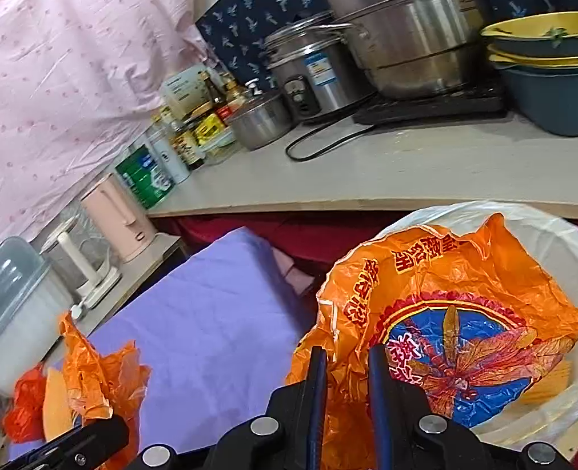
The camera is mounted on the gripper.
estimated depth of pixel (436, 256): 0.138 m
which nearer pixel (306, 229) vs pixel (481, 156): Pixel (481, 156)
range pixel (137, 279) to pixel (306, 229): 0.458 m
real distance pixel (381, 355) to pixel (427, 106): 0.511 m
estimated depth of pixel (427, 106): 0.507 m
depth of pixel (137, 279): 0.829 m
